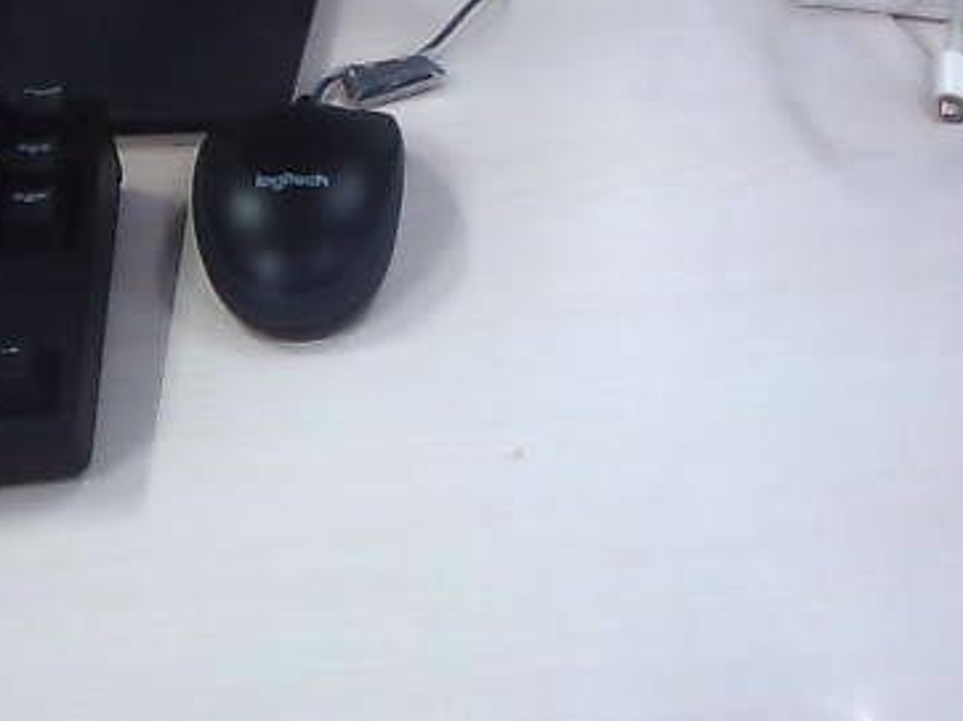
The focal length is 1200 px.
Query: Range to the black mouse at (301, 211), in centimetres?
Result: Approximately 32.5 cm
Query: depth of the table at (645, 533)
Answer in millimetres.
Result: Approximately 270 mm
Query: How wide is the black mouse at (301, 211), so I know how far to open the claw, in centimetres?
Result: Approximately 5.7 cm
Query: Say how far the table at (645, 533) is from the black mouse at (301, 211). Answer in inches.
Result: Approximately 4.8 in
